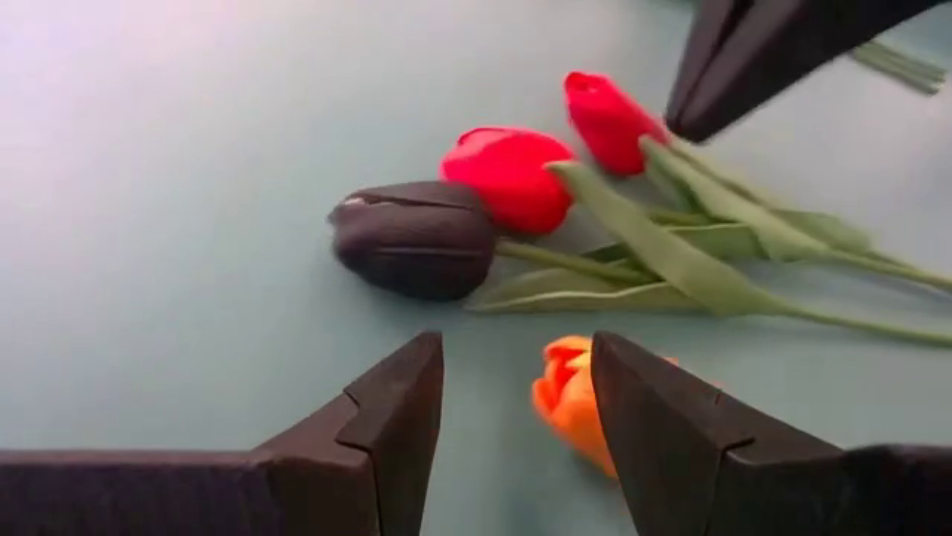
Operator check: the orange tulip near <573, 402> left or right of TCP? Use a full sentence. Relative to the gripper, the orange tulip near <573, 402> is on the right.
